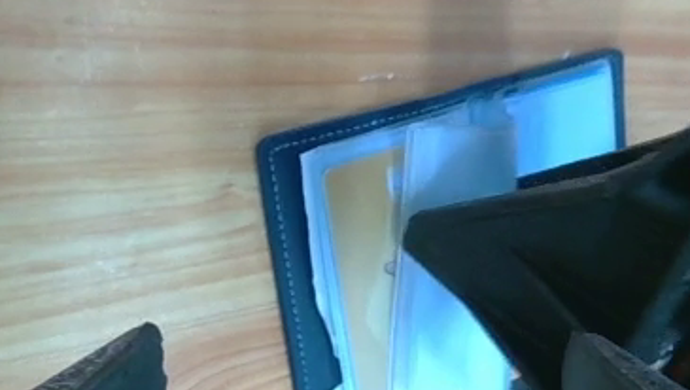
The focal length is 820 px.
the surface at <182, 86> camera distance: 21.6 cm
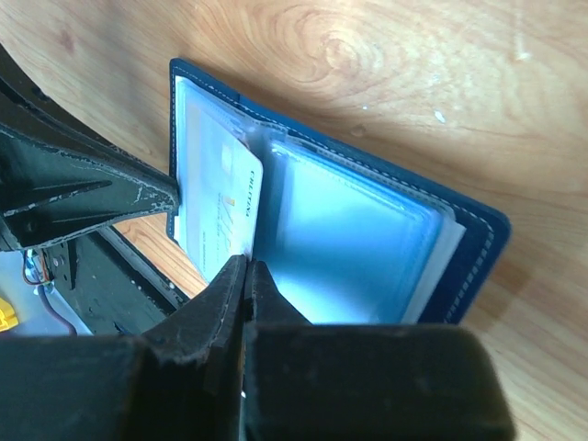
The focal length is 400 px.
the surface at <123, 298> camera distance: 30.9 cm
